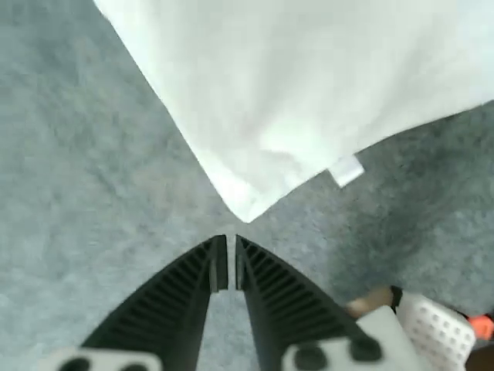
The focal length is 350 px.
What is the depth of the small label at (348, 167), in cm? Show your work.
Actual size ≈ 1.6 cm
Endpoints: (333, 178), (358, 161)
Apparent size = √((358 − 333)² + (178 − 161)²) = 30 px
Depth = focal length × actual size / apparent size = 350 × 1.6 / 30 = 18.7 cm
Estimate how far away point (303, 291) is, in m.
0.099
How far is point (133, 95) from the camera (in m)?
0.172
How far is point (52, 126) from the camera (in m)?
0.177
